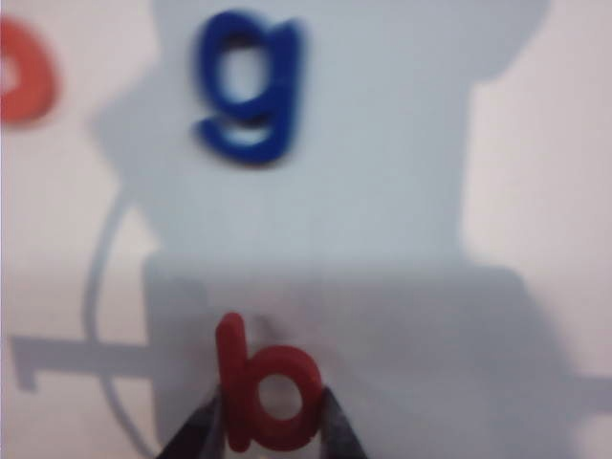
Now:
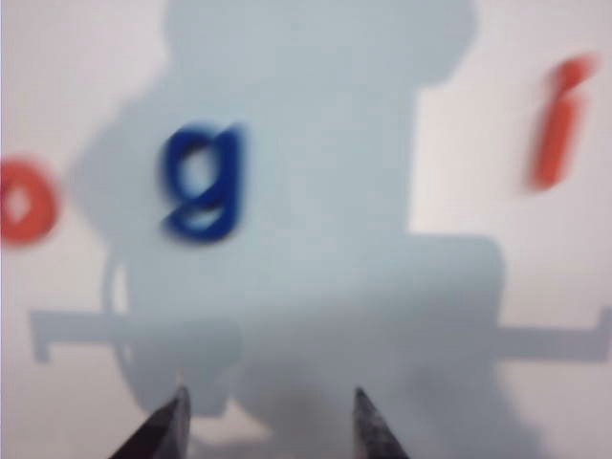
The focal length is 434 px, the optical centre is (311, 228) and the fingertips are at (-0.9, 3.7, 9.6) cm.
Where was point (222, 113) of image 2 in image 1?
out of view
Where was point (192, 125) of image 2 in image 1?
[239, 11]
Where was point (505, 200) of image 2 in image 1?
out of view
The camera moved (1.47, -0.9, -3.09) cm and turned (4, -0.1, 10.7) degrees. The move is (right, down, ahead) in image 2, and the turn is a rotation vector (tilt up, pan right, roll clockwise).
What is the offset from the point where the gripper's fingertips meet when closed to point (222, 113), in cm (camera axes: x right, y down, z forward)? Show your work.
Same point in image 1: out of view, so can't triangulate
Estimated depth ~ 12.6 cm
Right of the camera = (x - centre x) * depth / focal length = (222 - 311) * 12.6 / 434 = -2.6 cm
Down from the camera = (y - centre y) * depth / focal length = (113 - 228) * 12.6 / 434 = -3.3 cm
From the fingertips = (right, down, depth) - fingertips = (-2.6, -3.3, 12.6) - (-0.9, 3.7, 9.6) = (-1.7, -7.0, 3.0) cm
Would closing now pinch that exact spot? no
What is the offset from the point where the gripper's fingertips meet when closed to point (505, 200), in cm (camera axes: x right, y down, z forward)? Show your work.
Same point in image 1: out of view, so can't triangulate
Estimated depth ~ 12.7 cm
Right of the camera = (x - centre x) * depth / focal length = (505 - 311) * 12.7 / 434 = 5.7 cm
Down from the camera = (y - centre y) * depth / focal length = (200 - 228) * 12.7 / 434 = -0.8 cm
From the fingertips = (right, down, depth) - fingertips = (5.7, -0.8, 12.7) - (-0.9, 3.7, 9.6) = (6.6, -4.5, 3.1) cm
Would closing now pinch that exact spot? no
